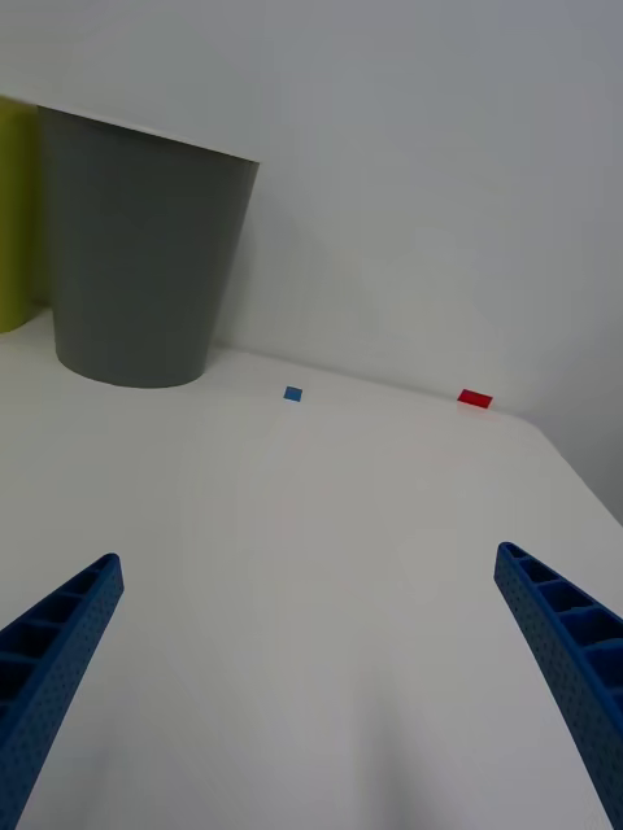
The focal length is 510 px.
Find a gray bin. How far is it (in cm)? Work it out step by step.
Position in the image: (136, 253)
Edges: (84, 375), (148, 134)
Apparent size = √((148 − 84)² + (375 − 134)²) = 249 px
Physical size ≈ 23.5 cm
Distance from the camera = focal length × physical size / apparent size = 510 × 23.5 / 249 = 48.1 cm
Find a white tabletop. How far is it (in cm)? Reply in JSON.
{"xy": [326, 545], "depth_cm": 35.7}
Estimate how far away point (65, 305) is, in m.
0.491
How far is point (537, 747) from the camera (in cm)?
24.0
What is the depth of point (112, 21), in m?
0.532
